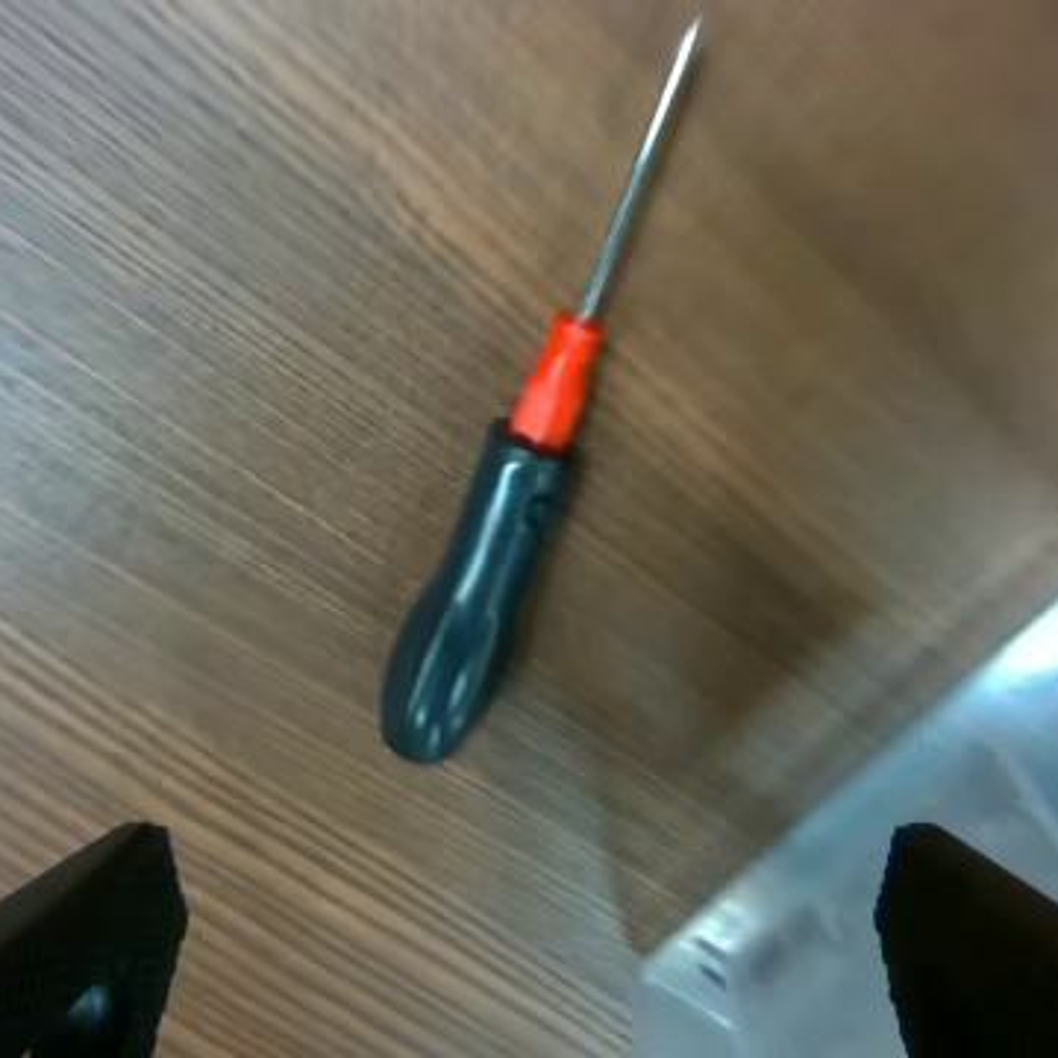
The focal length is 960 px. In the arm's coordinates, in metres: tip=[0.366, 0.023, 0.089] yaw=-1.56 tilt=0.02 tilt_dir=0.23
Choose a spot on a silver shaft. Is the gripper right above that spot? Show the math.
Silver shaft: pixel (686, 54)
Where the gripper would land: (539, 506)
Gap right in the picture ≈ 0.023 m
Gap up in the picture ≈ 0.077 m
Picture right, in the arm's axes = (cos(yaw), sin(yaw)) = (cos(-1.56), sin(-1.56)) = (0.011, -1.000)
Picture up, in the arm's axes = (-sin(yaw), cos(yaw)) = (1.000, 0.011)
Move = gap right * picture right + gap up * picture up = 0.023 * (0.011, -1.000) + 0.077 * (1.000, 0.011) = (0.077, -0.022) m
New position = tip + move = (0.366, 0.023) + (0.077, -0.022) = (0.443, 0.001) m
Length of the move = sqrt(0.077^2 + (-0.022)^2) = 0.080 m
Lined up (within 0.02 m)? 0.080 >= 0.02, so no
